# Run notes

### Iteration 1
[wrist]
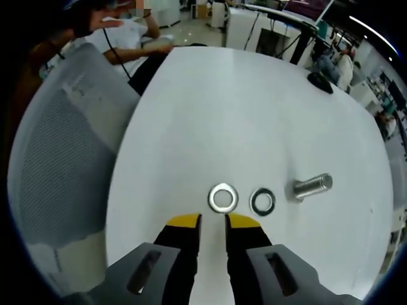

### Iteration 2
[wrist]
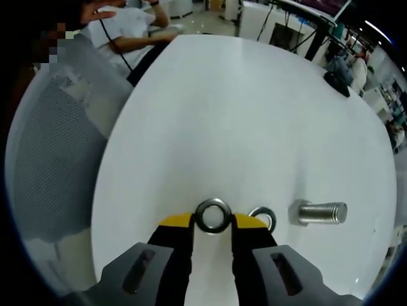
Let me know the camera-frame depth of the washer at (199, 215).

Estimated at 12.1 centimetres.

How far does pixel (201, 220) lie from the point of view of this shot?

It's roughly 12.0 centimetres from the lens.

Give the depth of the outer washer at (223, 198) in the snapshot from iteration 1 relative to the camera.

Roughly 15.0 centimetres.

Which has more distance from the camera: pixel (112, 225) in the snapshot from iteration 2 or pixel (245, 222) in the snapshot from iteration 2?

It would be pixel (112, 225) in the snapshot from iteration 2.

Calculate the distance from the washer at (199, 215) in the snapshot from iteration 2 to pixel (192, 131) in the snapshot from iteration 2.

Straight line: 9.2 centimetres.

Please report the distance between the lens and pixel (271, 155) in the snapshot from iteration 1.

It's about 17.4 centimetres away.

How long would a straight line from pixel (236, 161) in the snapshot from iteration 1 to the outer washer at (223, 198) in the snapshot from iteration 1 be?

About 4.9 centimetres, straight-line.

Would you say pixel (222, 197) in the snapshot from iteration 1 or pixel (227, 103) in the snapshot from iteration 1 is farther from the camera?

Pixel (227, 103) in the snapshot from iteration 1, it's more distant.

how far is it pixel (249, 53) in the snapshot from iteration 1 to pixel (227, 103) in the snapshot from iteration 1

They're about 25.0 centimetres apart.

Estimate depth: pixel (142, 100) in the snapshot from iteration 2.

Close to 17.3 centimetres.

